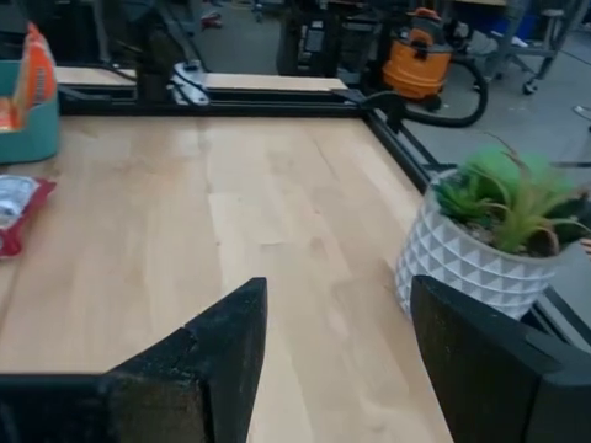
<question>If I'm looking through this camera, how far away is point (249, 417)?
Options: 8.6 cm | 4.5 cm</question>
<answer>8.6 cm</answer>
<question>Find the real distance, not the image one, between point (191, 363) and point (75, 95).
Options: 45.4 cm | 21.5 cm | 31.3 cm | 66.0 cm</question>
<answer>66.0 cm</answer>
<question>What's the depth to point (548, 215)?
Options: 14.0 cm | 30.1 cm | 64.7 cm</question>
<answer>30.1 cm</answer>
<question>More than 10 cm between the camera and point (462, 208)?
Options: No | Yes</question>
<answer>Yes</answer>
